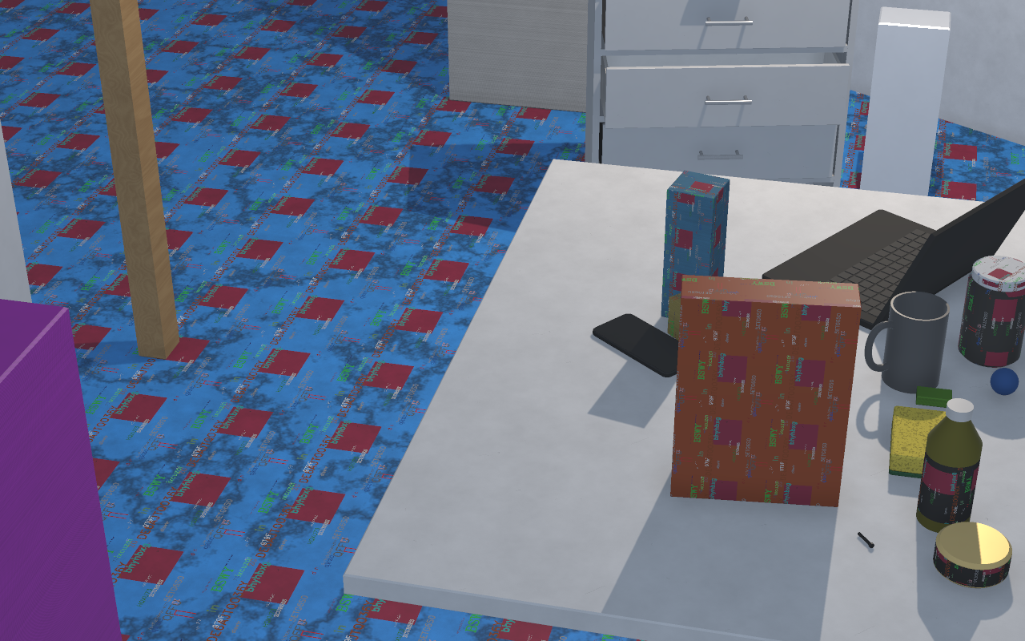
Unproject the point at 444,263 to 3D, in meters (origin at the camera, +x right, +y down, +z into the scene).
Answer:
(-0.166, -0.139, 4.124)

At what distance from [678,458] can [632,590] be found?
0.634 ft

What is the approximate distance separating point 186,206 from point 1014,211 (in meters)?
2.486

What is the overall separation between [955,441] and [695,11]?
82.65 inches

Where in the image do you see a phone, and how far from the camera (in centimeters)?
(641,343), 236.0 centimeters

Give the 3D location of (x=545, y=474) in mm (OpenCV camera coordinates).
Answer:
(41, 191, 2111)

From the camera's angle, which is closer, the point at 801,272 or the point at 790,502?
the point at 790,502

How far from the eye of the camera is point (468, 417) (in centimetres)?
222.1

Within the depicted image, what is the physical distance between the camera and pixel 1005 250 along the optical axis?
260.2 centimetres

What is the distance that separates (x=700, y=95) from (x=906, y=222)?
4.325 ft

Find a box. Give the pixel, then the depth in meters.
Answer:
(693,231), 2.345 meters

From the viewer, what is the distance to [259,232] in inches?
167.82

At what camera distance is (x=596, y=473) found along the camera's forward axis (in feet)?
6.935

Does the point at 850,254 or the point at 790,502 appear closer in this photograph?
the point at 790,502

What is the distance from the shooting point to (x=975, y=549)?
6.320 feet

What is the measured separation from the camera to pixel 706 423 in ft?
6.594

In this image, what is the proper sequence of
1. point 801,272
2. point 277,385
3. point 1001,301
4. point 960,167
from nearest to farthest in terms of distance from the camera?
point 1001,301, point 801,272, point 277,385, point 960,167

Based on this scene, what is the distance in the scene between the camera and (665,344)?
7.735ft

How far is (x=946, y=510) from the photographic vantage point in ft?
6.526
